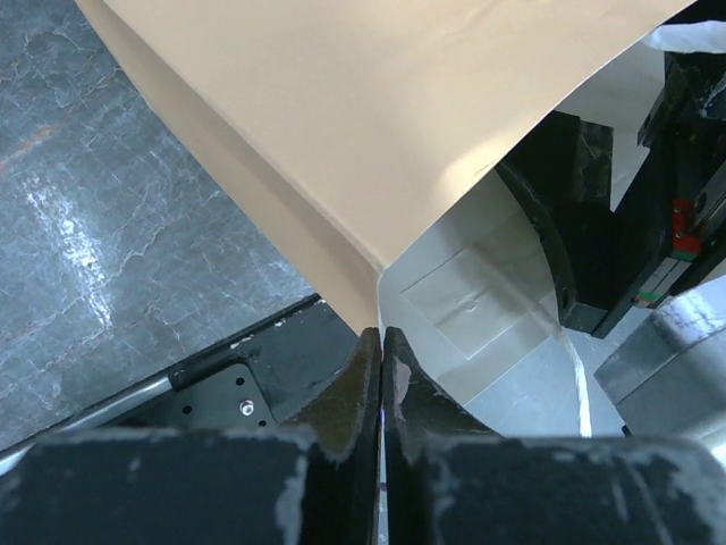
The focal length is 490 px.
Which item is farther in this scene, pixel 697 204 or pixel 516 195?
pixel 516 195

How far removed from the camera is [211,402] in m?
0.359

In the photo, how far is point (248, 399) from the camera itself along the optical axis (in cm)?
37.0

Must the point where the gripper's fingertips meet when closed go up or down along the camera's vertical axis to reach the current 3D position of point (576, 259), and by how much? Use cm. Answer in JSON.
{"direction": "up", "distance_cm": 2.4}

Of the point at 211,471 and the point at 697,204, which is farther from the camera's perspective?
the point at 697,204

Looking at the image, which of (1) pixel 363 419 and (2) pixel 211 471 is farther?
(1) pixel 363 419

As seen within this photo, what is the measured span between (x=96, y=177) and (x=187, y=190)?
0.053m

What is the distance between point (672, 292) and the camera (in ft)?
0.490

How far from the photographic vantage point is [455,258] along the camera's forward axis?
209 mm

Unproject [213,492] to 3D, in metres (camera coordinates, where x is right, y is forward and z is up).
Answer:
(-0.009, 0.031, -0.014)

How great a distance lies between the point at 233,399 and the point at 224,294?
0.078 meters

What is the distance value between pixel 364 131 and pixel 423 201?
0.024m

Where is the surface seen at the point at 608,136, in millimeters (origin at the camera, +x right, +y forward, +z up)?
(111, 214, 61)

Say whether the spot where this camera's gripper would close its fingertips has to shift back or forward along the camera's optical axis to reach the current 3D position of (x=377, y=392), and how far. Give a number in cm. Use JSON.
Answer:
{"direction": "back", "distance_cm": 5.3}

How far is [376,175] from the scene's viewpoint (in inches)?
4.92

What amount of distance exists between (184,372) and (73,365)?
0.068 m

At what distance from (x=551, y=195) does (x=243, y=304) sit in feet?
0.788

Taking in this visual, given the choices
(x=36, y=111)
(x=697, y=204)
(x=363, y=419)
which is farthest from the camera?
(x=36, y=111)

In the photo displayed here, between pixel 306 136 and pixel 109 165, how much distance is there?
0.760 ft

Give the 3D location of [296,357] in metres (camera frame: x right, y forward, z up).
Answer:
(-0.051, 0.384, -0.066)

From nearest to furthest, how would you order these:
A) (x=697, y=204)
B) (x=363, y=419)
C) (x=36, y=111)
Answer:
(x=363, y=419)
(x=697, y=204)
(x=36, y=111)

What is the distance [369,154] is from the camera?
0.414ft

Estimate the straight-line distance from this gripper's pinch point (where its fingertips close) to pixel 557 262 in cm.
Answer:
8.4

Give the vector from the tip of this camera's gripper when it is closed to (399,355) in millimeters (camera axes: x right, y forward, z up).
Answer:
(3, -36, 0)

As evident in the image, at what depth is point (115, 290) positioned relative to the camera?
327mm

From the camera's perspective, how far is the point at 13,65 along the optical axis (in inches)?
11.12

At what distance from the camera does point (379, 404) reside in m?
0.093
